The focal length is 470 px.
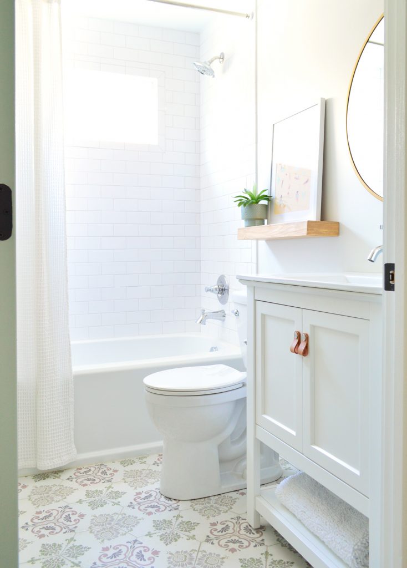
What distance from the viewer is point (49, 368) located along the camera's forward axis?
2.34m

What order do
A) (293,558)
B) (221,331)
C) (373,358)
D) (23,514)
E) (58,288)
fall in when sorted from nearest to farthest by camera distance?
1. (373,358)
2. (293,558)
3. (23,514)
4. (58,288)
5. (221,331)

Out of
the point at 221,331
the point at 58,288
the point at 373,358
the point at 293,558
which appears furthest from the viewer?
the point at 221,331

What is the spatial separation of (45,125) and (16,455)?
198 cm

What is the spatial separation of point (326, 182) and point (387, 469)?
134 centimetres

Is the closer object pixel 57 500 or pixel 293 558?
pixel 293 558

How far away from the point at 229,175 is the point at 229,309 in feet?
2.95

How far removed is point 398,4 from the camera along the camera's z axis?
103 cm

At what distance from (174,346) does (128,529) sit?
1.78 meters

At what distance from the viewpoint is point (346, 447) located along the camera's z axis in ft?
4.17

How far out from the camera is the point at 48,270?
2.34 metres

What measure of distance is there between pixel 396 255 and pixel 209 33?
2937mm

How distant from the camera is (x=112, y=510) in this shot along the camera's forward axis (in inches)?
77.4

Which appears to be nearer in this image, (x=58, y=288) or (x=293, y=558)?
(x=293, y=558)

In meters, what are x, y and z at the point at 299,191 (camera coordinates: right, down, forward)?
(0.46, -0.44, 2.22)

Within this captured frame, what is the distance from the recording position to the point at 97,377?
2.48 metres

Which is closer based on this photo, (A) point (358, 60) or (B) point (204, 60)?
(A) point (358, 60)

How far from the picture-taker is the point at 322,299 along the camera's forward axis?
138 cm

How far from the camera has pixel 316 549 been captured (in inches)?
55.9

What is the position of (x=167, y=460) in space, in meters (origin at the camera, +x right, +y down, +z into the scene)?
(-0.16, 0.80, 2.11)

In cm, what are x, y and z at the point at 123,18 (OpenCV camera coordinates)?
(-57, -188, 329)

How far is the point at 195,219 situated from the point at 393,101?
2.65m

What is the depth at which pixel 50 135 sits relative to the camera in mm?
2357
